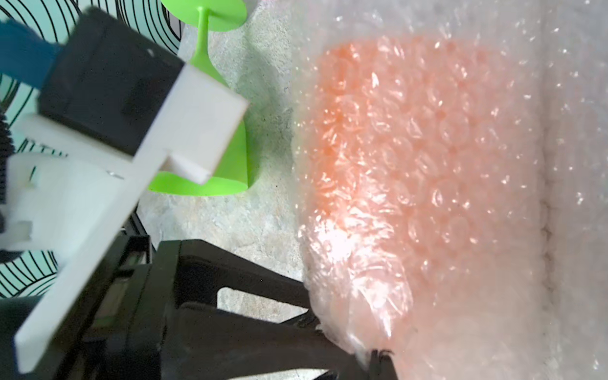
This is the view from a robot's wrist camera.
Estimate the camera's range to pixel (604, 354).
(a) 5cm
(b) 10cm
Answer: (b) 10cm
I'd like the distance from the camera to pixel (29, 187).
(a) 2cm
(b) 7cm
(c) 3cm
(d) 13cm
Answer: (d) 13cm
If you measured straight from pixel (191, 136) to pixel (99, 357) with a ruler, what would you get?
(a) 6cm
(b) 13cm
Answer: (a) 6cm
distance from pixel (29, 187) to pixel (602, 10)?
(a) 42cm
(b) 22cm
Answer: (b) 22cm
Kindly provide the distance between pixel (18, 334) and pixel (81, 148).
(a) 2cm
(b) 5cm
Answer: (b) 5cm
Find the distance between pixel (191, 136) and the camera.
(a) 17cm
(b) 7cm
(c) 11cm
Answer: (c) 11cm
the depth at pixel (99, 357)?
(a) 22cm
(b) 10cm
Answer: (b) 10cm
